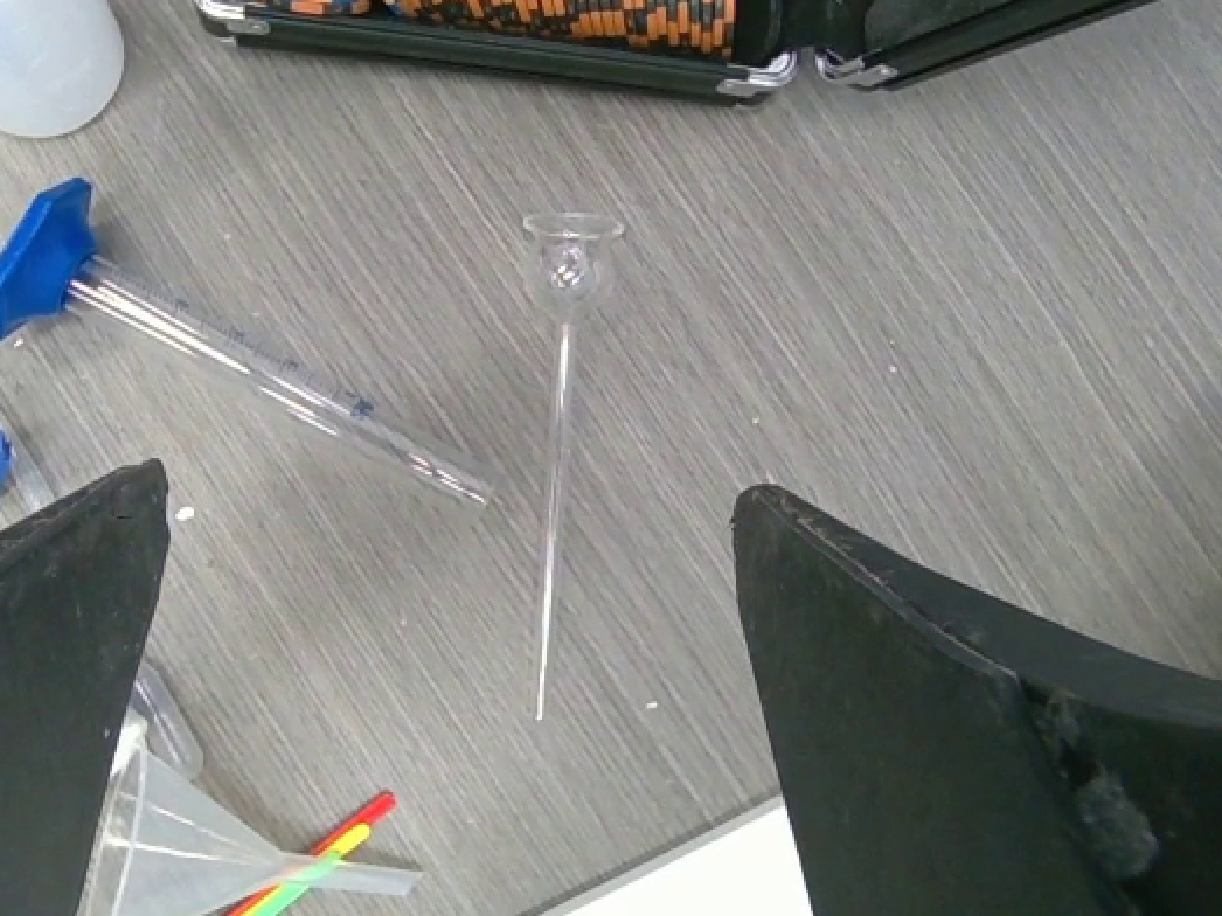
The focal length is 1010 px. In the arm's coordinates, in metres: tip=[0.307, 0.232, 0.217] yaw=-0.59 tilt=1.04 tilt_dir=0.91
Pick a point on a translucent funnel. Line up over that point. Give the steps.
Translucent funnel: pixel (181, 858)
Spot straight below the gripper: (379, 521)
Gap right in the picture ≈ -0.061 m
Gap up in the picture ≈ -0.107 m
Picture right, in the arm's axes = (cos(yaw), sin(yaw)) = (cos(-0.59), sin(-0.59)) = (0.831, -0.556)
Picture up, in the arm's axes = (-sin(yaw), cos(yaw)) = (0.556, 0.831)
Move = gap right · picture right + gap up · picture up = -0.061 · (0.831, -0.556) + (-0.107) · (0.556, 0.831) = (-0.110, -0.055) m
New position = tip + move = (0.307, 0.232) + (-0.110, -0.055) = (0.197, 0.177) m
Distance to move = √((-0.110)² + (-0.055)²) = 0.123 m
Lined up already (within 0.02 m)? 0.123 ≥ 0.02, so no
